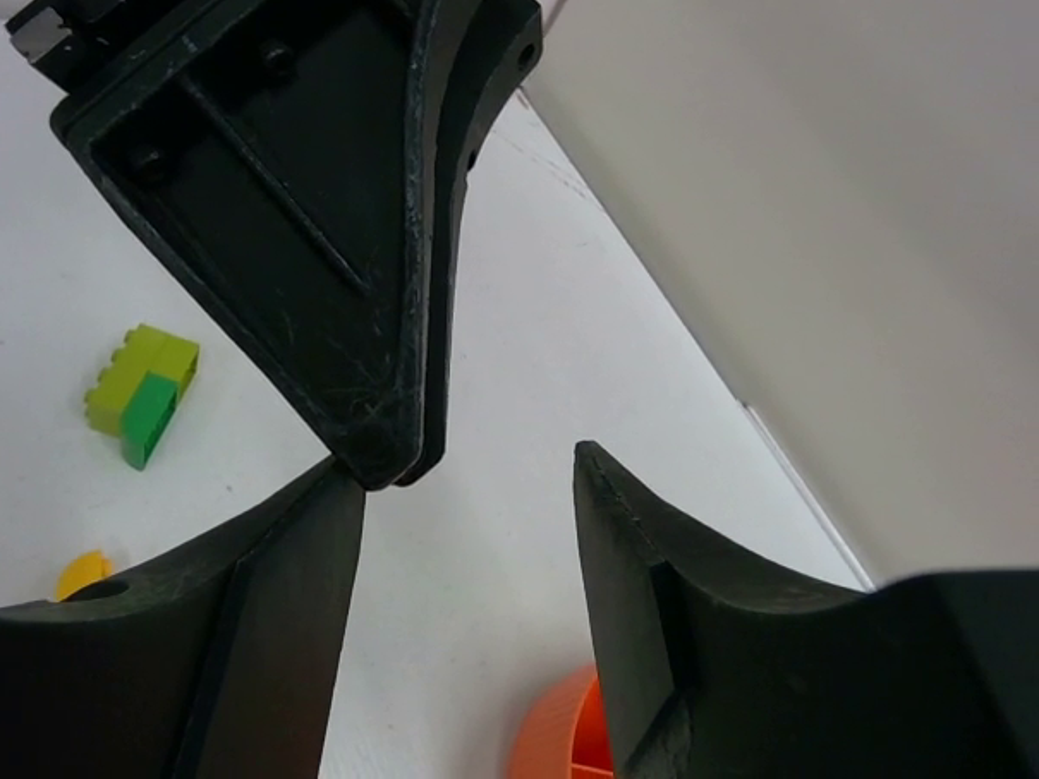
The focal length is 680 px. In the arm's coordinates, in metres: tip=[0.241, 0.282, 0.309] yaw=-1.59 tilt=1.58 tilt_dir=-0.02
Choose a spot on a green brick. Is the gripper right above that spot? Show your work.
Green brick: at (148, 414)
Spot straight below the gripper: (254, 736)
Gap right in the picture ≈ -0.099 m
Gap up in the picture ≈ 0.153 m
Picture right, in the arm's axes = (cos(yaw), sin(yaw)) = (cos(-1.59), sin(-1.59)) = (-0.019, -1.000)
Picture up, in the arm's axes = (-sin(yaw), cos(yaw)) = (1.000, -0.019)
Move = gap right · picture right + gap up · picture up = -0.099 · (-0.019, -1.000) + 0.153 · (1.000, -0.019) = (0.155, 0.096) m
New position = tip + move = (0.241, 0.282) + (0.155, 0.096) = (0.396, 0.378) m
Distance to move = √(0.155² + 0.096²) = 0.182 m
Lined up (within 0.02 m)? 0.182 ≥ 0.02, so no
